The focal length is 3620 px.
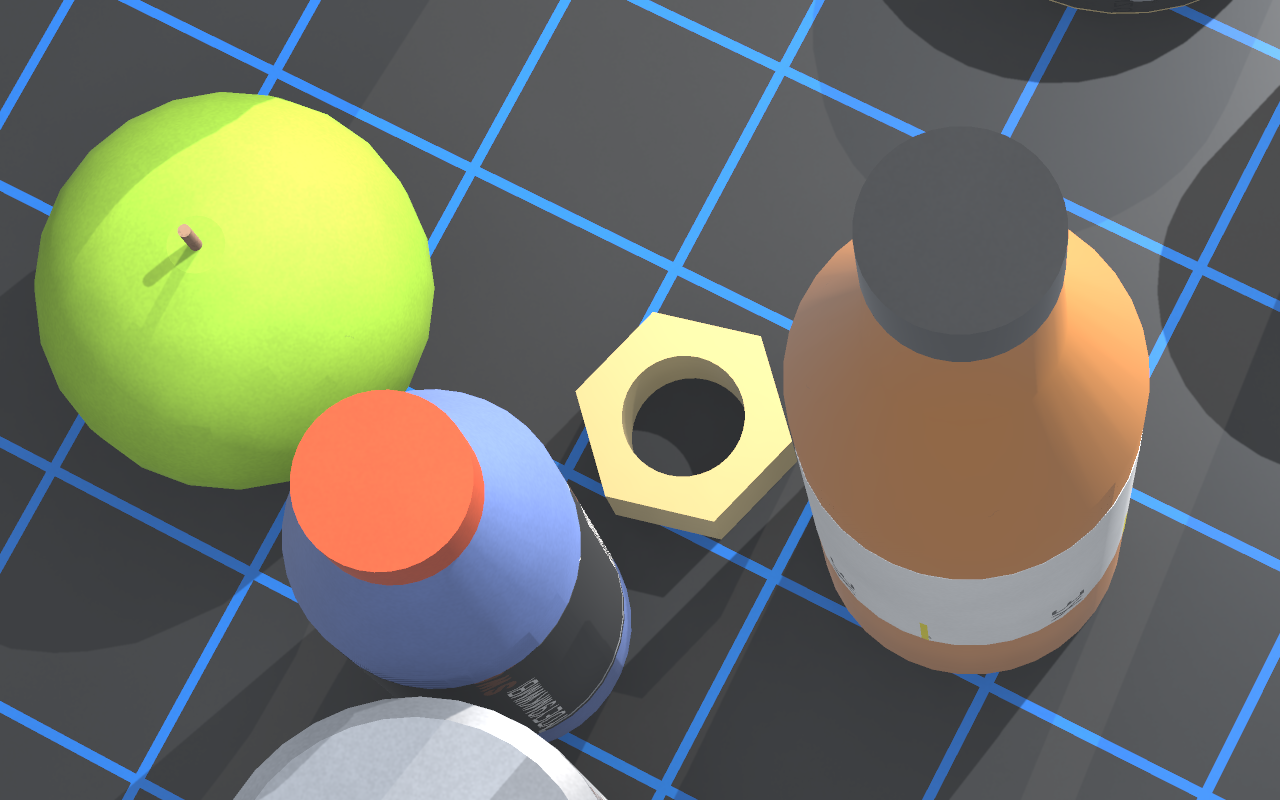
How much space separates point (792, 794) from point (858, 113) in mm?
141

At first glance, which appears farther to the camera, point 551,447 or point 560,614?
point 551,447

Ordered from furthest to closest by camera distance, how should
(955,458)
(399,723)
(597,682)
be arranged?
(597,682) > (399,723) > (955,458)

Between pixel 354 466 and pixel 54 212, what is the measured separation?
14.5 cm

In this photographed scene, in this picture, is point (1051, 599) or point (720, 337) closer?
point (1051, 599)

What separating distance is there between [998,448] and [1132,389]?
3.4cm

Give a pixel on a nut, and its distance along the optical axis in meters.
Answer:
(658, 366), 0.724 meters

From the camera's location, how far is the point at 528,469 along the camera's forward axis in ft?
2.030

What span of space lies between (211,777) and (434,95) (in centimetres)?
14.9

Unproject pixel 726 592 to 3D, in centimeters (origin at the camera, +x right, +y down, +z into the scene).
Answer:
(1.7, 3.9, 73.0)

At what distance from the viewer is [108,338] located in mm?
685

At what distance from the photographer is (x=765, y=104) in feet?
2.464

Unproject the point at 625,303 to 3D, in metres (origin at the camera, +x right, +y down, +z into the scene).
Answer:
(-0.003, -0.020, 0.745)

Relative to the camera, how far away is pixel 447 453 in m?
0.583

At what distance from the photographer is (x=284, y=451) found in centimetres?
69.6

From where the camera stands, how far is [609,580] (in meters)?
0.689

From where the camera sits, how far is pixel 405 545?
581 mm

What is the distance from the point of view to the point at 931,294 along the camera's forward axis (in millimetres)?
502
